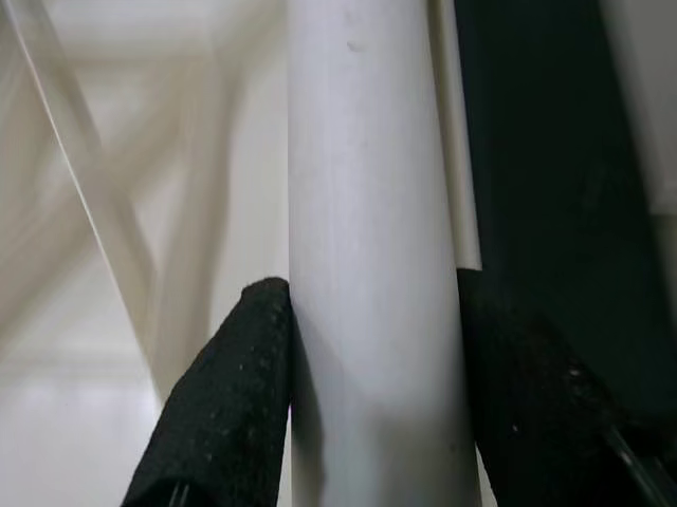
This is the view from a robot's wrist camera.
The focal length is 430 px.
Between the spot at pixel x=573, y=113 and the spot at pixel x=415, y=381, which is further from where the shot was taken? spot at pixel x=573, y=113
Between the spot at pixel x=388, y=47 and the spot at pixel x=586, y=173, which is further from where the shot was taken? spot at pixel x=586, y=173
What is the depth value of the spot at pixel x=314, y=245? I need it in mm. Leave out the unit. 83
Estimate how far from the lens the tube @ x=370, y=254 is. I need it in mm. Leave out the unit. 79
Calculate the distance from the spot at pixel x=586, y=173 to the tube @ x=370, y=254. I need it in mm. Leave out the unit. 163
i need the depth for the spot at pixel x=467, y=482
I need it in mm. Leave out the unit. 74
